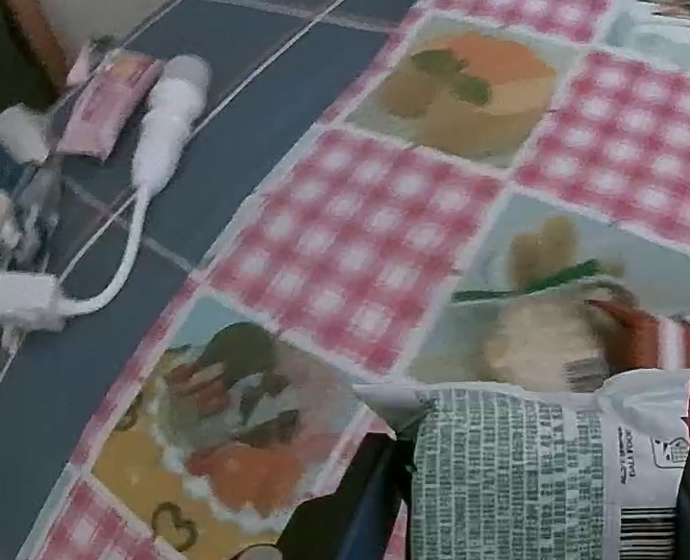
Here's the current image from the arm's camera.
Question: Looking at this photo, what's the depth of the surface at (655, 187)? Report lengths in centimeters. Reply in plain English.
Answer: Maybe 27.9 cm.

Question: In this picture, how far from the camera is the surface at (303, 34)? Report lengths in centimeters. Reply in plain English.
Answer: Close to 44.2 cm.

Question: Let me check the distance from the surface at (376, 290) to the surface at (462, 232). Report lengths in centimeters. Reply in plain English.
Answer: I'd say 5.3 cm.

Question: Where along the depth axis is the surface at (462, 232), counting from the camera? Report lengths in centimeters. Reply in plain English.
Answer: Around 29.7 cm.

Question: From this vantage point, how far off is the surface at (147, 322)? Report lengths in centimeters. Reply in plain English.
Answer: That's 32.5 cm.

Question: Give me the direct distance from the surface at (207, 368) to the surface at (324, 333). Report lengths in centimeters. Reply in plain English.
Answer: Just about 6.5 cm.

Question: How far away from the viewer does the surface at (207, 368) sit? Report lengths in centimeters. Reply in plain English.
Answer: Roughly 29.7 cm from the viewpoint.

